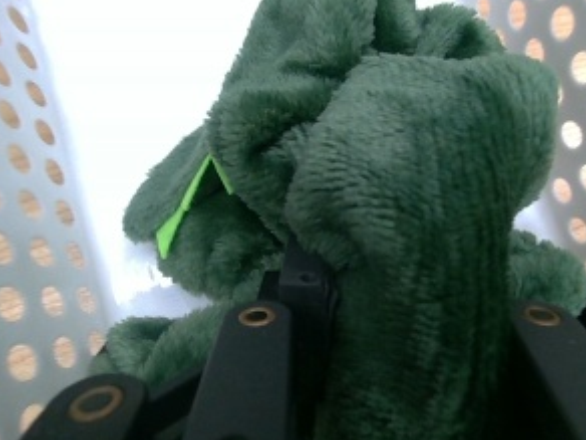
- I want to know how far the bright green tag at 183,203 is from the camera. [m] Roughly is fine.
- Approximately 0.12 m.
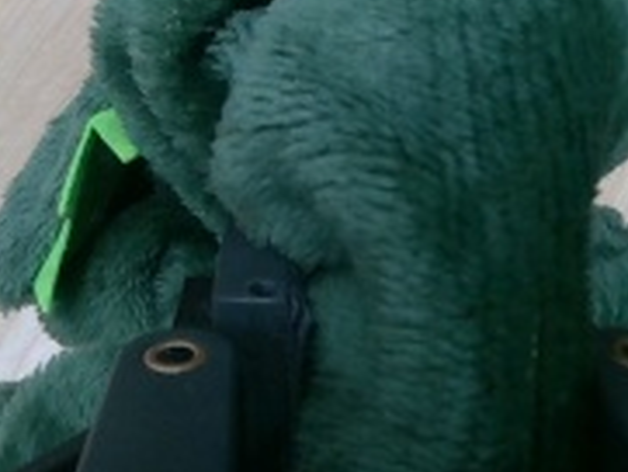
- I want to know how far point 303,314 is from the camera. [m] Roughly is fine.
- Approximately 0.08 m.
